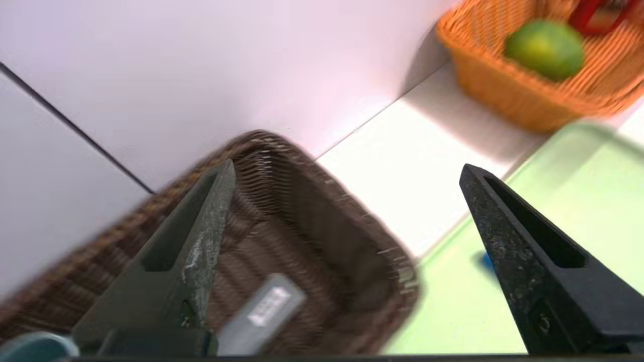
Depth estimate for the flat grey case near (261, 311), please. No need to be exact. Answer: roughly 30 centimetres
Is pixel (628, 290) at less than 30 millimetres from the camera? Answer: no
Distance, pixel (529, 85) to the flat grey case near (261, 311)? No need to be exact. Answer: roughly 33 centimetres
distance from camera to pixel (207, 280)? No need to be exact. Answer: roughly 9 centimetres
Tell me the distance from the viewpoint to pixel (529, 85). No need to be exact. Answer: roughly 30 centimetres
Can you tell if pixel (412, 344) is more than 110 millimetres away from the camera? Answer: yes
